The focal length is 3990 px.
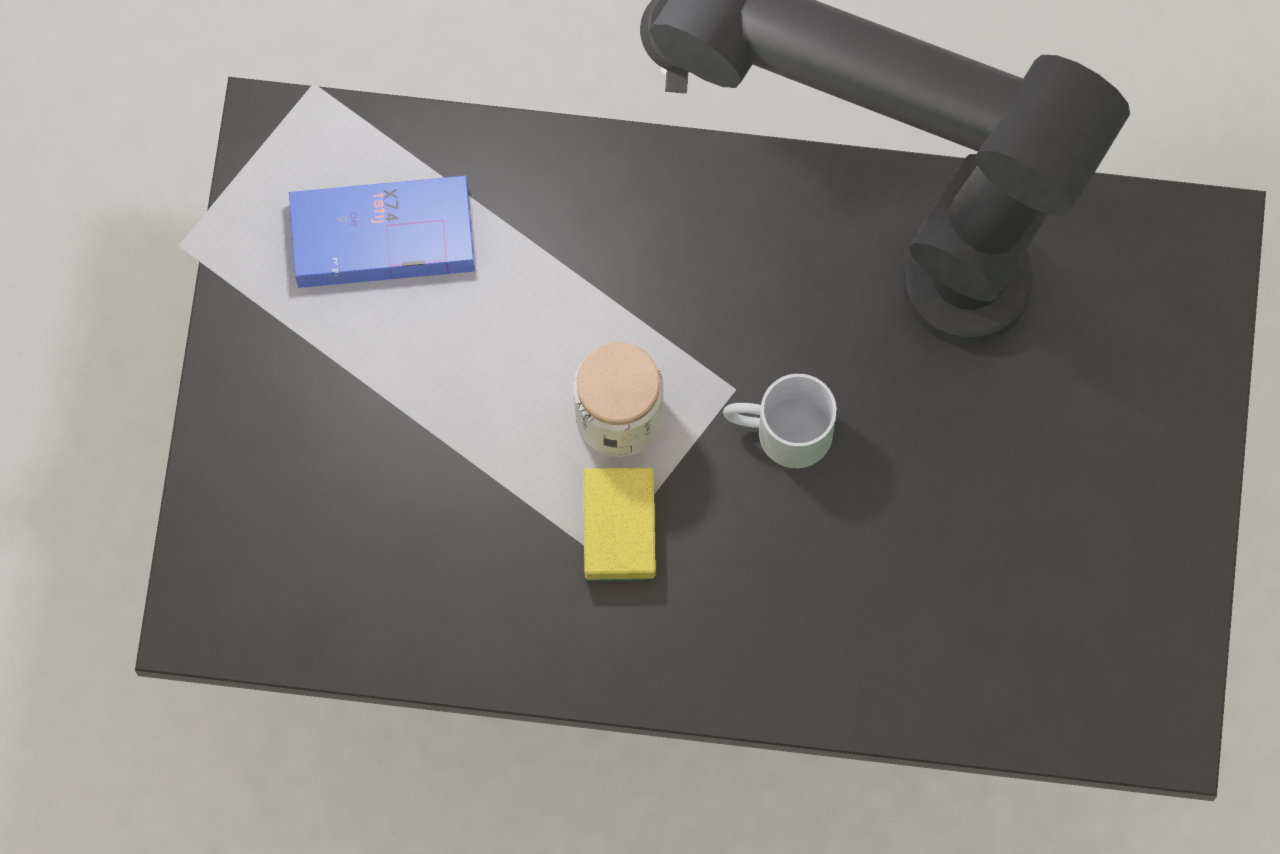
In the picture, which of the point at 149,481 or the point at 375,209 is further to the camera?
the point at 149,481

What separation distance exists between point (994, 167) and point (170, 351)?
1438 mm

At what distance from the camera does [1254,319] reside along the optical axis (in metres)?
4.01

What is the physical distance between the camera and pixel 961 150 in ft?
15.52

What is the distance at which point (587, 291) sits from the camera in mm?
4025

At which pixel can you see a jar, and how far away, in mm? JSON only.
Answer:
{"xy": [618, 399], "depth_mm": 3868}

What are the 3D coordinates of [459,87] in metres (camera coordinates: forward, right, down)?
(4.757, -0.215, -0.404)

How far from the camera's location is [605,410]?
3.87 m

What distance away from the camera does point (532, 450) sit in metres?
3.98

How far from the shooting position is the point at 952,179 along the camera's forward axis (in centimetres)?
385.2

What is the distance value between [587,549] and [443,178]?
41.0 cm

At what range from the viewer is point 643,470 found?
3.94 metres

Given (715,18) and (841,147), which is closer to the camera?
(715,18)

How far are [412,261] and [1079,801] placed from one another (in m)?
1.07

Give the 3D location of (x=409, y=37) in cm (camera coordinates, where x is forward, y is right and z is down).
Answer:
(477.4, -27.6, -46.6)

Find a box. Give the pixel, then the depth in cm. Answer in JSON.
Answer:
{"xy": [381, 231], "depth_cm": 400.3}

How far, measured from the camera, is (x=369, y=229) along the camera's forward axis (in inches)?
157.64

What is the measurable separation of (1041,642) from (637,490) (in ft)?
1.39

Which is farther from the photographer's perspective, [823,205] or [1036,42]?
[1036,42]
